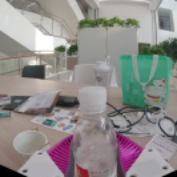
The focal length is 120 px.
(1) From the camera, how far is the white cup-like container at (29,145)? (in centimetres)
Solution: 23.3 cm
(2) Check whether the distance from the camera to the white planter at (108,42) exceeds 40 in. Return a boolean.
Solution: true
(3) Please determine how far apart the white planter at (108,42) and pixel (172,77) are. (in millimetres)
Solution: 2695 mm
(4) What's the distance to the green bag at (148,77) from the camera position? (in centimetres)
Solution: 46.5 cm
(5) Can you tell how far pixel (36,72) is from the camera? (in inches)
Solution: 63.5 in
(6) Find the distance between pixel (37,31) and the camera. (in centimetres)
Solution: 419.5 cm
